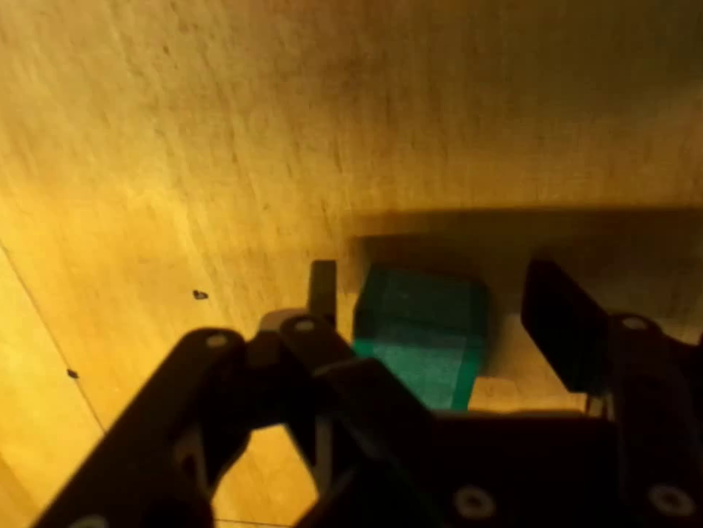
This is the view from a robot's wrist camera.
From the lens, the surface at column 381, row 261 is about 20 cm away.
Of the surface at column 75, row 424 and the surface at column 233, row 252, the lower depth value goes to the surface at column 233, row 252.
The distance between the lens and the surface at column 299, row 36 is 16 cm.
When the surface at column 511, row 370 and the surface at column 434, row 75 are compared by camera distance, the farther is the surface at column 511, row 370.
